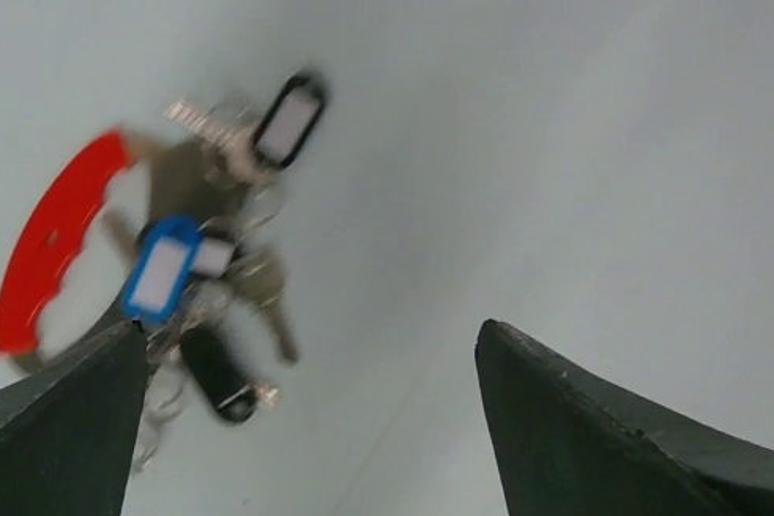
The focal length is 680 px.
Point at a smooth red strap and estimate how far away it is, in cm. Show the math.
Location: (46, 251)
Endpoints: (26, 224), (79, 251)
Size in pixels = sqrt((79 - 26)^2 + (251 - 224)^2) = 59 px
True size: about 3.0 cm
Depth = focal length * true size / size in pixels = 680 * 3.0 / 59 = 34.6 cm
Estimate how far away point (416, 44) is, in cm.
31.6
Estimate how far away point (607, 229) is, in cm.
30.4
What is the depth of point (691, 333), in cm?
29.8
